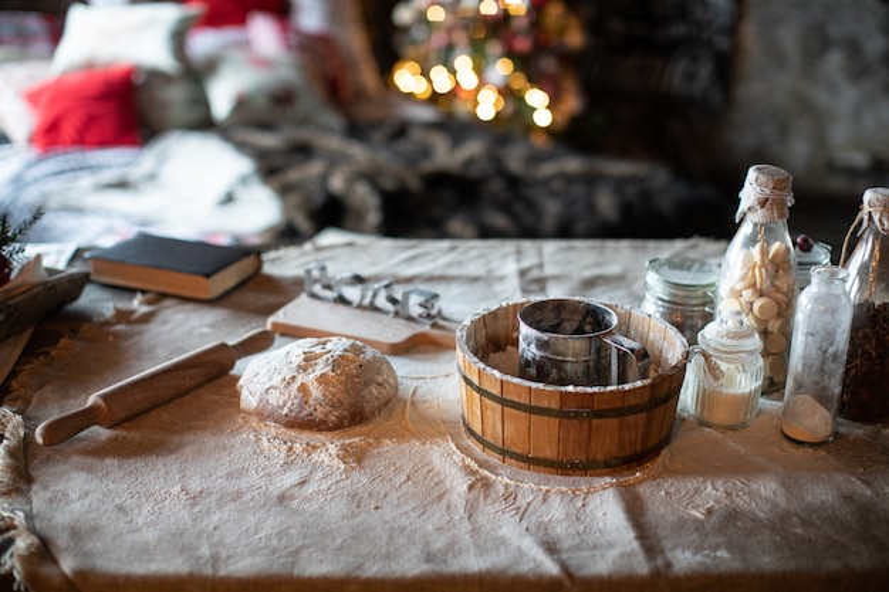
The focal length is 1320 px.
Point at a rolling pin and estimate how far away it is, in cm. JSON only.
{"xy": [154, 386], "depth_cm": 165.4}
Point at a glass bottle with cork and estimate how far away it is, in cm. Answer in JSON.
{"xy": [764, 267], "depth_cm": 161.5}
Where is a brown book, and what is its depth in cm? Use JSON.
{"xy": [173, 266], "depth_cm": 199.2}
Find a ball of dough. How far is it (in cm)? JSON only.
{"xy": [318, 384], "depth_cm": 160.6}
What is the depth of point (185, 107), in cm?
343.3
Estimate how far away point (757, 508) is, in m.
1.48
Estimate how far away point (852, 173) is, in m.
4.63
